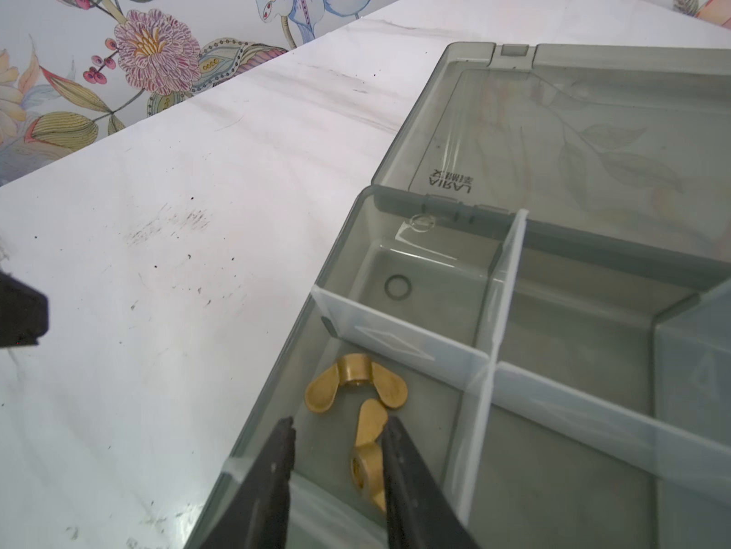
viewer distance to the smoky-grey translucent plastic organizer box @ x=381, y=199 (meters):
0.16
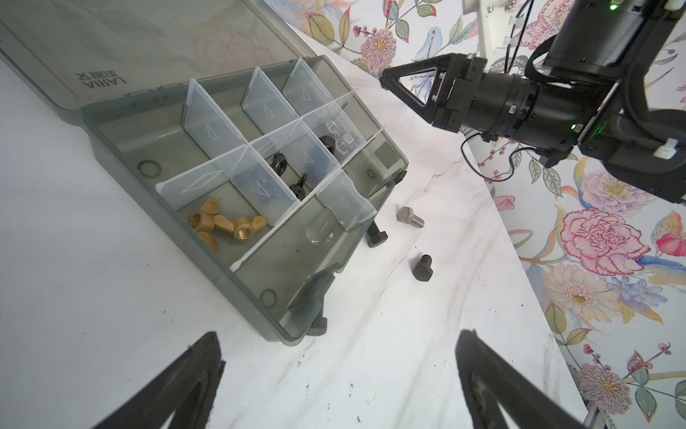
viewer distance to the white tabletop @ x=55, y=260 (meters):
0.15
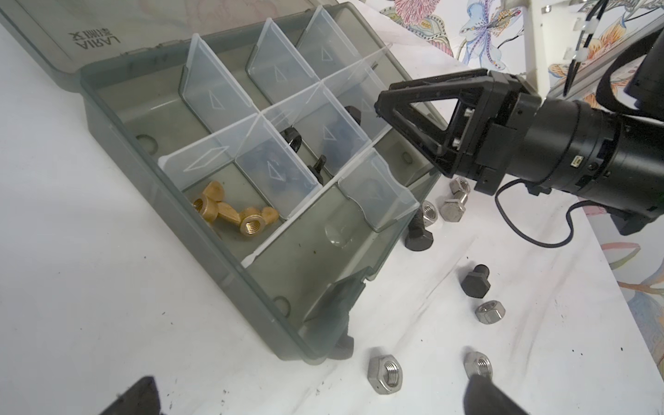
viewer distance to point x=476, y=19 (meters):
0.61
